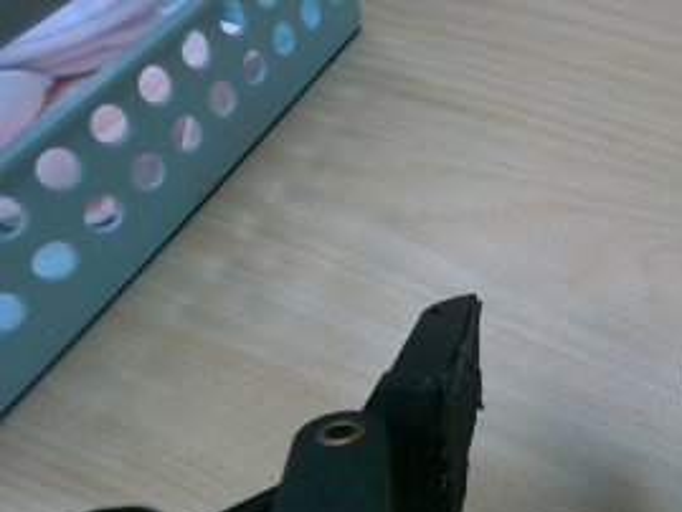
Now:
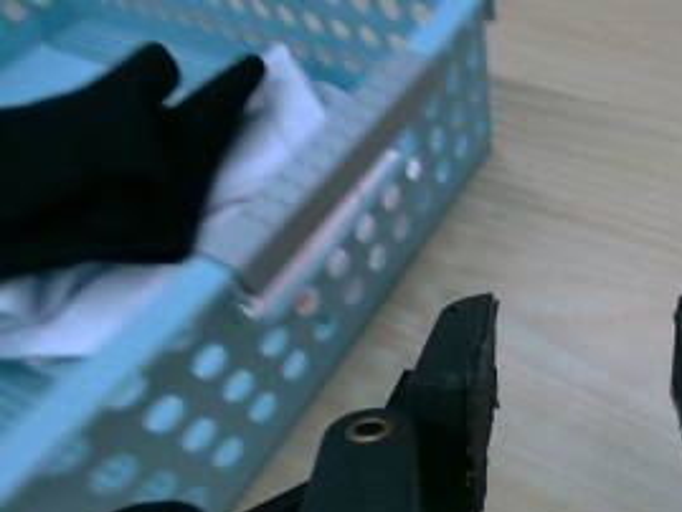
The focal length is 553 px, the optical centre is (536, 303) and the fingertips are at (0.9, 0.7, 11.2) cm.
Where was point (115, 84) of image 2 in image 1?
out of view
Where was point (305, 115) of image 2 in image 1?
out of view
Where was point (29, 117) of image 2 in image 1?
out of view
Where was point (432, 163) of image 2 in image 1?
[263, 21]
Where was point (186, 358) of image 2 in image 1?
out of view
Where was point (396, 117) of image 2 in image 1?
out of view
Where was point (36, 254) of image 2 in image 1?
out of view
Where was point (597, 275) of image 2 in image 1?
[476, 166]
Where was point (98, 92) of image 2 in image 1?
out of view
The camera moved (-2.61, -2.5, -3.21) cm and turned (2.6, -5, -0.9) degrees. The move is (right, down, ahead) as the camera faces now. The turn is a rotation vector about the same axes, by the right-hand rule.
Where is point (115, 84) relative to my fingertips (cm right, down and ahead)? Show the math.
Match in image 1: out of view, so can't triangulate
Depth by eye: about 20.1 cm
Right of the camera: about -15.5 cm
Down from the camera: about -8.0 cm
From the fingertips = (right, down, depth) - fingertips = (-15.5, -8.0, 20.1) - (0.9, 0.7, 11.2) = (-16.4, -8.7, 8.9) cm
Would closing now pinch that exact spot? no
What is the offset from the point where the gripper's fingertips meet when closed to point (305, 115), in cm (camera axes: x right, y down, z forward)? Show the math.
Match in image 1: out of view, so can't triangulate
Depth by eye: about 21.9 cm
Right of the camera = (x - centre x) * depth / focal length = (305 - 536) * 21.9 / 553 = -9.1 cm
Down from the camera = (y - centre y) * depth / focal length = (115 - 303) * 21.9 / 553 = -7.4 cm
From the fingertips = (right, down, depth) - fingertips = (-9.1, -7.4, 21.9) - (0.9, 0.7, 11.2) = (-10.0, -8.1, 10.7) cm
Would closing now pinch that exact spot? no
